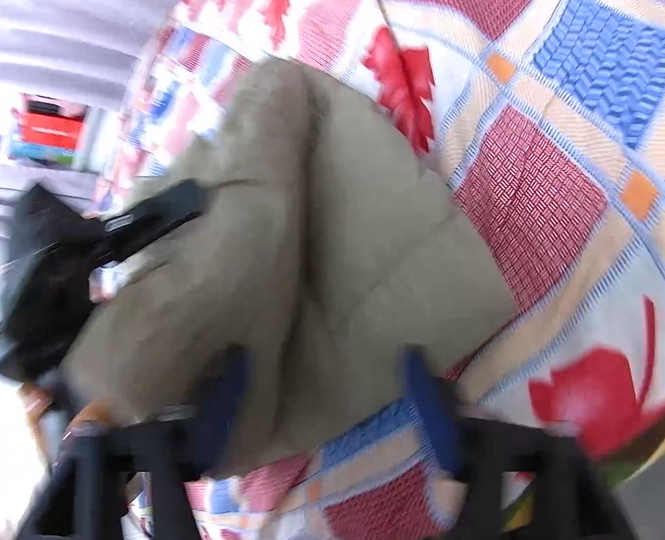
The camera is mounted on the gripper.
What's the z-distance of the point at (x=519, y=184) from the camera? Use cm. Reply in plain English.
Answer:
Maybe 14.0 cm.
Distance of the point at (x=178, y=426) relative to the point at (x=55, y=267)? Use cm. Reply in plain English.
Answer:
I get 8.2 cm.
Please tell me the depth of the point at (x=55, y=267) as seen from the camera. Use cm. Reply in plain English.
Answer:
It's about 8.7 cm away.
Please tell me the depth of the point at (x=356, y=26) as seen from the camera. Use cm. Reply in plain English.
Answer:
Somewhere near 21.8 cm.
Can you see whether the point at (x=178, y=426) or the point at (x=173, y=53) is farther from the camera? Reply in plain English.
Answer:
the point at (x=173, y=53)
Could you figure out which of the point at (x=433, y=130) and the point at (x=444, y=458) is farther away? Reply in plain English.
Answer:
The point at (x=433, y=130) is deeper.
